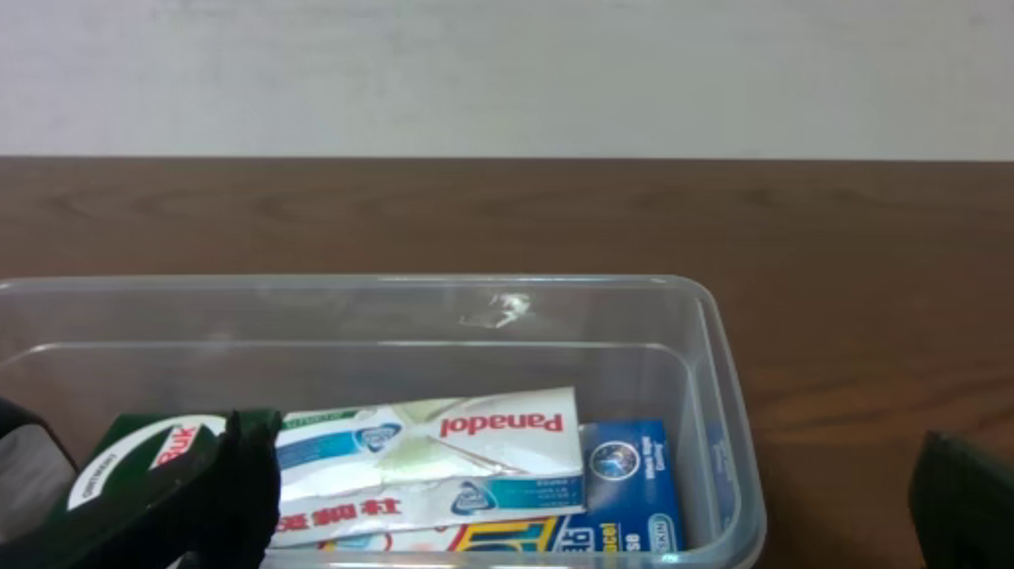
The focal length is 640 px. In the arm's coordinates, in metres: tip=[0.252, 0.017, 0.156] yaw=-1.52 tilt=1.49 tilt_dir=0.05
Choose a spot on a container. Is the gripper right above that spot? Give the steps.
Container: pixel (91, 348)
Where the gripper would land: below the picture
Gap right in the picture ≈ -0.232 m
Gap up in the picture ≈ 0.160 m
Picture right, in the arm's axes = (cos(yaw), sin(yaw)) = (cos(-1.52), sin(-1.52)) = (0.051, -0.999)
Picture up, in the arm's axes = (-sin(yaw), cos(yaw)) = (0.999, 0.051)
Move = gap right × picture right + gap up × picture up = -0.232 × (0.051, -0.999) + 0.160 × (0.999, 0.051) = (0.148, 0.240) m
New position = tip + move = (0.252, 0.017) + (0.148, 0.240) = (0.400, 0.257) m
Length of the move = √(0.148² + 0.240²) = 0.282 m
Lined up (within 0.02 m)? 0.282 ≥ 0.02, so no
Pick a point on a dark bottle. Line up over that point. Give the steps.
Dark bottle: pixel (20, 473)
Where the gripper would land: below the picture
Gap right in the picture ≈ -0.223 m
Gap up in the picture ≈ 0.100 m
Picture right, in the arm's axes = (cos(yaw), sin(yaw)) = (cos(-1.52), sin(-1.52)) = (0.051, -0.999)
Picture up, in the arm's axes = (-sin(yaw), cos(yaw)) = (0.999, 0.051)
Move = gap right × picture right + gap up × picture up = -0.223 × (0.051, -0.999) + 0.100 × (0.999, 0.051) = (0.089, 0.228) m
New position = tip + move = (0.252, 0.017) + (0.089, 0.228) = (0.341, 0.245) m
Length of the move = √(0.089² + 0.228²) = 0.245 m
Lined up before moving (within 0.02 m)? 0.245 ≥ 0.02, so no
